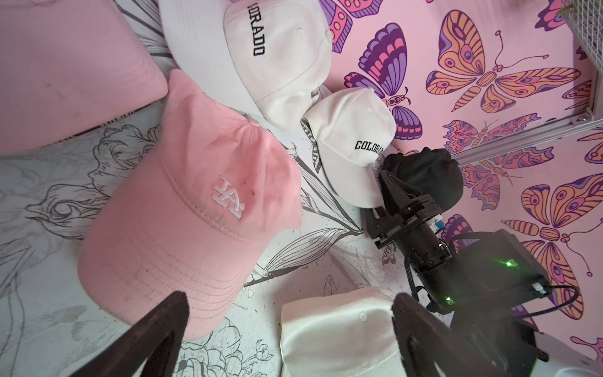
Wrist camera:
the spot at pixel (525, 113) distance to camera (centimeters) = 56
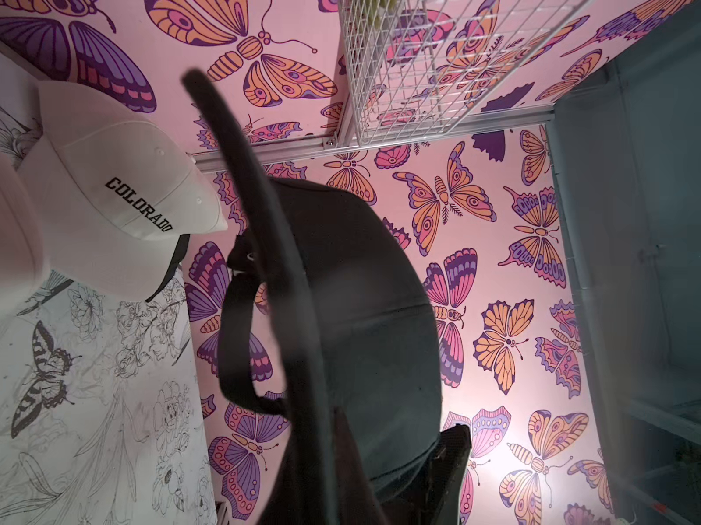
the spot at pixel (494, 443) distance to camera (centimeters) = 76
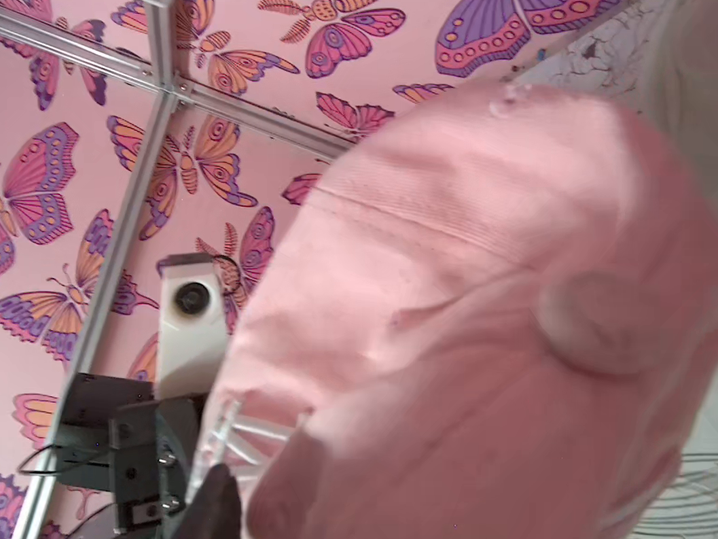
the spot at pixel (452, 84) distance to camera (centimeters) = 59
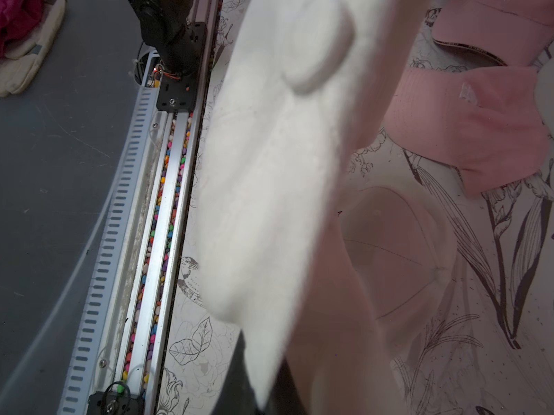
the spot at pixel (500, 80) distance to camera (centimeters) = 35
